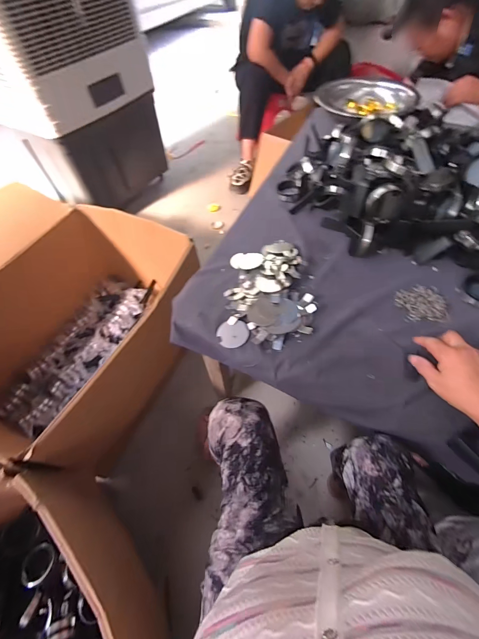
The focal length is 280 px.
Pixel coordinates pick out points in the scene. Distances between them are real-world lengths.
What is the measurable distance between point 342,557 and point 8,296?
39.71 inches

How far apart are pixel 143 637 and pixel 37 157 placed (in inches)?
63.34

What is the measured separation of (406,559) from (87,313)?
112.6cm

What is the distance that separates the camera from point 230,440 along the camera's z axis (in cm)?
46.7

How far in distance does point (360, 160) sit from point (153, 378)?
0.752 meters

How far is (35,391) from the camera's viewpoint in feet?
3.072

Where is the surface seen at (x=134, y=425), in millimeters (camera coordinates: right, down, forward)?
(-292, 296, 793)

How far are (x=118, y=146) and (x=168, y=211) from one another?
33.0cm

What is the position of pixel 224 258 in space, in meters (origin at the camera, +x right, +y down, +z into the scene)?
(-0.031, -0.131, 0.609)

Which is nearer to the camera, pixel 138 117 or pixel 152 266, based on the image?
pixel 152 266

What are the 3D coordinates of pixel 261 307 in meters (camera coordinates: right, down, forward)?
(0.039, -0.021, 0.515)

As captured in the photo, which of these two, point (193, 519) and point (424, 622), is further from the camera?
point (193, 519)

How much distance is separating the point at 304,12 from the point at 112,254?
1315 mm

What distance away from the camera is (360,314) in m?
0.505

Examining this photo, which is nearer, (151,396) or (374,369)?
(374,369)

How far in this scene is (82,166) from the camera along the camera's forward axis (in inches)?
47.04

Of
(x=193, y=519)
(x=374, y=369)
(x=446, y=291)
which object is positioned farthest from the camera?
(x=193, y=519)

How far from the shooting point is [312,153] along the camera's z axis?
689 mm

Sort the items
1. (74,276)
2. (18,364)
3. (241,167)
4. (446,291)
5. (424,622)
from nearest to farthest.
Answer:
1. (424,622)
2. (446,291)
3. (18,364)
4. (74,276)
5. (241,167)

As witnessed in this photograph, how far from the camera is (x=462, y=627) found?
8.05 inches

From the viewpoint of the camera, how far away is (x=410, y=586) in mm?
233

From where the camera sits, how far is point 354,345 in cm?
47.3

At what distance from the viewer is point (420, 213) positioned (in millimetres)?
549
